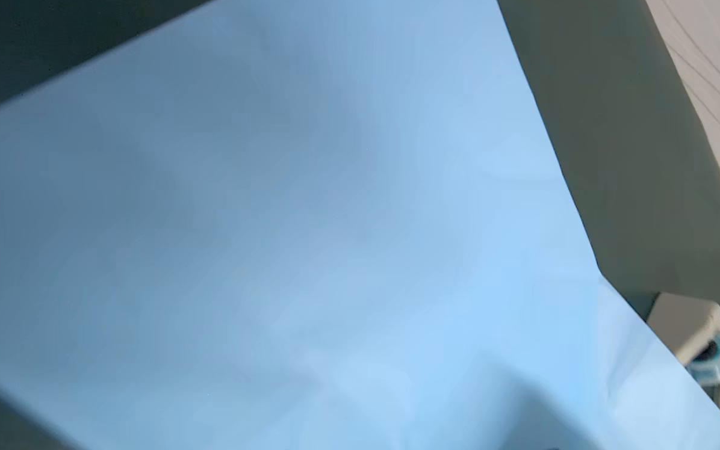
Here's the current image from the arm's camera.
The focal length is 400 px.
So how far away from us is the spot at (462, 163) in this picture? 20.9 cm
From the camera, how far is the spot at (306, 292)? 16.9 cm
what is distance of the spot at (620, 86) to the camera 31.2 cm
